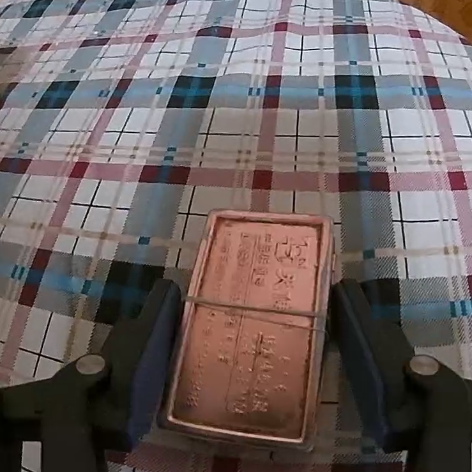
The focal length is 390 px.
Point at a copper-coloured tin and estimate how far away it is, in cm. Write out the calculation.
Location: (255, 322)
Edge pixels: (182, 316), (323, 335)
Size in pixels = sqrt((323 - 182)^2 + (335 - 316)^2) = 142 px
Physical size: about 4.0 cm
Depth = focal length * physical size / size in pixels = 390 * 4.0 / 142 = 11.0 cm
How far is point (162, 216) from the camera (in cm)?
14.7
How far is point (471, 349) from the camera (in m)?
0.105
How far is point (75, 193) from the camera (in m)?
0.156
